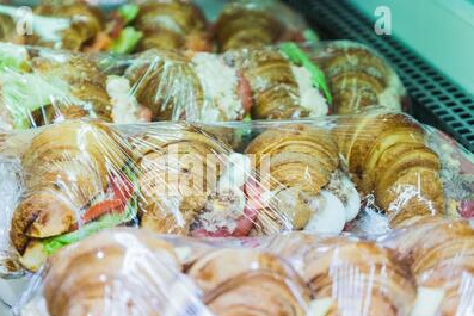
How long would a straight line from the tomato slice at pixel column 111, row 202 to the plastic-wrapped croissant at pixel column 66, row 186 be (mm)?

36 millimeters

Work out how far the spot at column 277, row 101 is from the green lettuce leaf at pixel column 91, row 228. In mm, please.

252 millimeters

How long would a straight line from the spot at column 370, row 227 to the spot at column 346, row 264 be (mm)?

150 millimeters

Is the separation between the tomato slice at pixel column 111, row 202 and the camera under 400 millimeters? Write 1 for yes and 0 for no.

0

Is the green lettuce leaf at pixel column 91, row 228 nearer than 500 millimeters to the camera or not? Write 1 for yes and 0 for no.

0

